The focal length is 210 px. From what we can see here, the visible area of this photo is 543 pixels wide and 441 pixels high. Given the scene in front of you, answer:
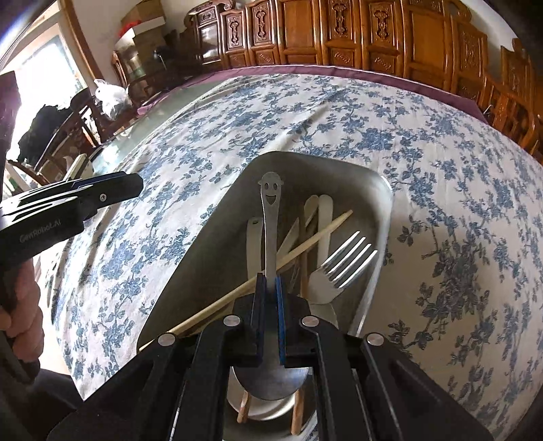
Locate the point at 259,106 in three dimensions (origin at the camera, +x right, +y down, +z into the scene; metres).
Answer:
(-0.022, -0.242, 0.360)

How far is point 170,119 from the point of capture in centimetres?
43.5

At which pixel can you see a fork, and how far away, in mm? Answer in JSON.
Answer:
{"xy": [343, 265], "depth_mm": 139}

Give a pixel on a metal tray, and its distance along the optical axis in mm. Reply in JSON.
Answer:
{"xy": [379, 210], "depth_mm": 152}

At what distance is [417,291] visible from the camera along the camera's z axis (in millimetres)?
136

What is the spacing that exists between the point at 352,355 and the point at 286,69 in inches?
45.46

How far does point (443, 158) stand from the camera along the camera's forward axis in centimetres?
20.5

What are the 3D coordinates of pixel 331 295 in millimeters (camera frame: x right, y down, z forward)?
(42, 46, 135)

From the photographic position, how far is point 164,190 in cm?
26.9

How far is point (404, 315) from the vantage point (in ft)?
0.425

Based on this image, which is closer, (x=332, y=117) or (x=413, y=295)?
(x=413, y=295)

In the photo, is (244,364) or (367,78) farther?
(367,78)

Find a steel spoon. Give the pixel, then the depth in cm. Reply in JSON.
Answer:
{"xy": [269, 203], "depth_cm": 15.4}

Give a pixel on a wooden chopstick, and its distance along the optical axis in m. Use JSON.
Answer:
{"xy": [305, 244], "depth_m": 0.164}

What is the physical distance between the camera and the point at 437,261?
0.144 m

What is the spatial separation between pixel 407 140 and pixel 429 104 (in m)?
0.216

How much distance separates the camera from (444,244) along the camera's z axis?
150 mm

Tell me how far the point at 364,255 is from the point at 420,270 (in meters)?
0.069

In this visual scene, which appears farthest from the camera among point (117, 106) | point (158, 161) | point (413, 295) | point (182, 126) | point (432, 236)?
point (117, 106)

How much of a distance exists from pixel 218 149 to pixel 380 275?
273 millimetres

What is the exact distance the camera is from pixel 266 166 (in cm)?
18.1
